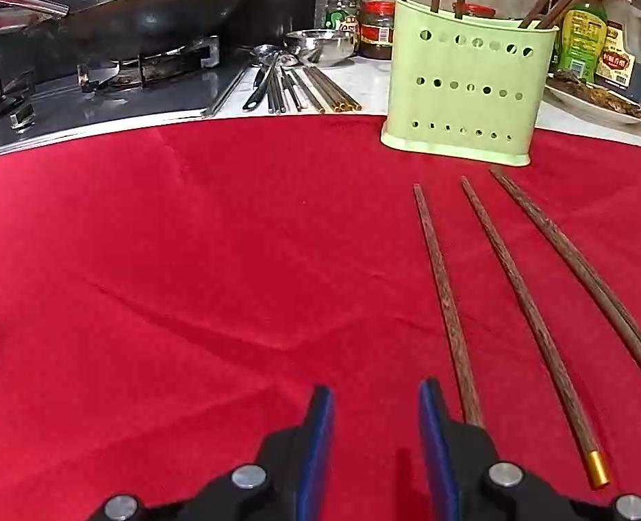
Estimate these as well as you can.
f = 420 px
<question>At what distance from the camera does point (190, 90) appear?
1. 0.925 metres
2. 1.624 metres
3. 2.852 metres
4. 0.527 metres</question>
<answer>4. 0.527 metres</answer>
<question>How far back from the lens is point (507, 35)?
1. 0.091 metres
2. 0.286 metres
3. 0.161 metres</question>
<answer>2. 0.286 metres</answer>
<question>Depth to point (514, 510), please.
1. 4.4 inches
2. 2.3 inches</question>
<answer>2. 2.3 inches</answer>
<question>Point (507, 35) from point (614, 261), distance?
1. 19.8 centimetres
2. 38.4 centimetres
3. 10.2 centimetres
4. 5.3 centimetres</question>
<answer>1. 19.8 centimetres</answer>
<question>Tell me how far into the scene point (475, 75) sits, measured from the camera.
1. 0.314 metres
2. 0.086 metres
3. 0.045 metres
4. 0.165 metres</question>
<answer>1. 0.314 metres</answer>
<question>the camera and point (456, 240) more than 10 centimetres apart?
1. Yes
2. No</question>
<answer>1. Yes</answer>
